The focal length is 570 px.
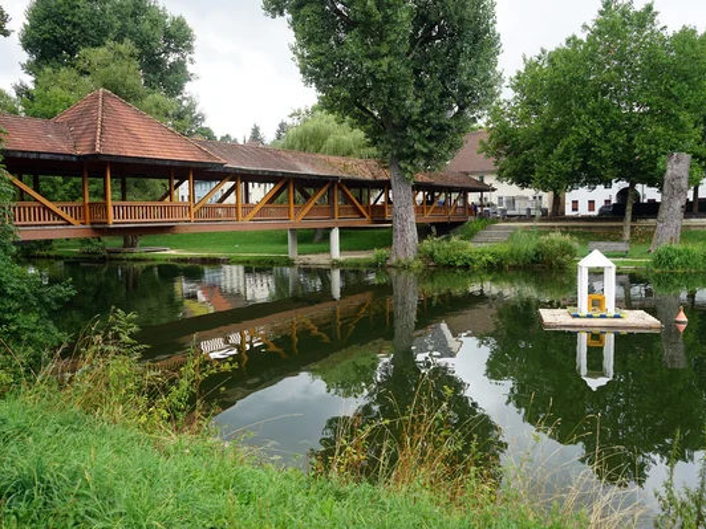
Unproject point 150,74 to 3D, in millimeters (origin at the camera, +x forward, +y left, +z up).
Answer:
(40225, 14270, 13379)

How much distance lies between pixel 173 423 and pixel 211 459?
151 centimetres

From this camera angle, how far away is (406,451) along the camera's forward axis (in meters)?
5.11

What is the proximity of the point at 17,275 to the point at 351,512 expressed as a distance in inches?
246

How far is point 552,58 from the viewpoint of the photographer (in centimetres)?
2814

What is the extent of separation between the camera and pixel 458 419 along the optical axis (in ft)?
23.1

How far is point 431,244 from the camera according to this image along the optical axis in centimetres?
2459

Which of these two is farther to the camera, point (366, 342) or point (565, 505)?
point (366, 342)

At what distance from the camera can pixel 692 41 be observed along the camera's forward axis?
2500 centimetres

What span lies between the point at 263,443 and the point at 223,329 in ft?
22.9

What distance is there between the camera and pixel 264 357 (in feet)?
34.4

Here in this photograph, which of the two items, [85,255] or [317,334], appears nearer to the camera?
[317,334]

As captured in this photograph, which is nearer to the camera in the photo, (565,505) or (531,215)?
(565,505)

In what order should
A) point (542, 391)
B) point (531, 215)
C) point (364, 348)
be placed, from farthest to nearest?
point (531, 215) → point (364, 348) → point (542, 391)

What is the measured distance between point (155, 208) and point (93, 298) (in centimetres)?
381

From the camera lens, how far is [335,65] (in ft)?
67.4

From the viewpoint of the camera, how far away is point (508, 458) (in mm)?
5280

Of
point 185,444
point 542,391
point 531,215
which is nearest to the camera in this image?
point 185,444

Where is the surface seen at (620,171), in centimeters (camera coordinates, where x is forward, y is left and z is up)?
(2676, -1237, 430)

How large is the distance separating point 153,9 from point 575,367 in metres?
39.2

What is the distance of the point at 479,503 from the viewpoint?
4.14 meters

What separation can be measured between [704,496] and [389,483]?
2774 mm

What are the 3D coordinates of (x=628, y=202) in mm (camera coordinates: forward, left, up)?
(27943, -13301, 3014)
